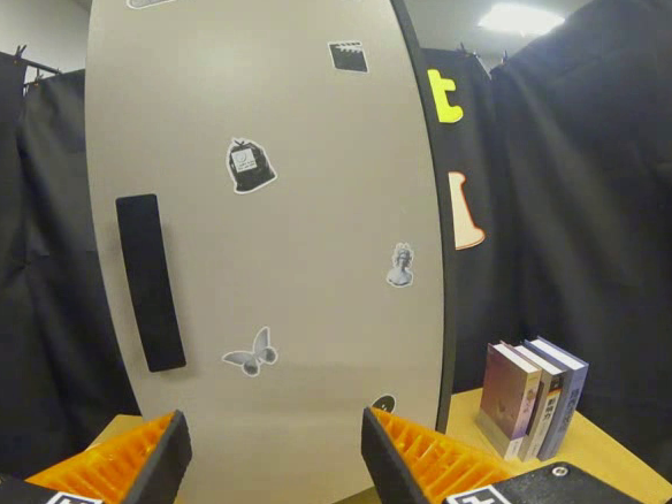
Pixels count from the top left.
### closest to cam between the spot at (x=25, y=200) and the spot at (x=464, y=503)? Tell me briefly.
The spot at (x=464, y=503).

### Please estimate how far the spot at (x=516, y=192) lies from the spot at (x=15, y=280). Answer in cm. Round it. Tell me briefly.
Around 167 cm, point to point.

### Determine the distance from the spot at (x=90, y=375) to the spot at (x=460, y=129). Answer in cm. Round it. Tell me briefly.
Around 159 cm.

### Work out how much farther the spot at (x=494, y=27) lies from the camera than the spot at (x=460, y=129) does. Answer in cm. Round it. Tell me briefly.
Around 126 cm deeper.

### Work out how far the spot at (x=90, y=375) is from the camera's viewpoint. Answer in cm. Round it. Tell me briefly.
Roughly 84 cm from the viewpoint.

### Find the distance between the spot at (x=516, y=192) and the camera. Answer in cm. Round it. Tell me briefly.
Roughly 129 cm from the viewpoint.

